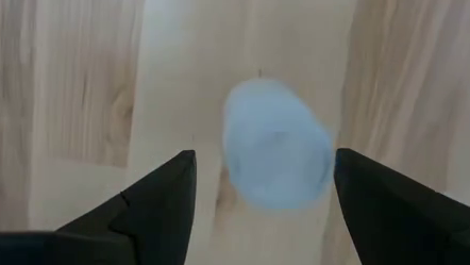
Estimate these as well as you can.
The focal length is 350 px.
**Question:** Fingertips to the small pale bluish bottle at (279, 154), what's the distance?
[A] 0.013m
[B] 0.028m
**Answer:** A

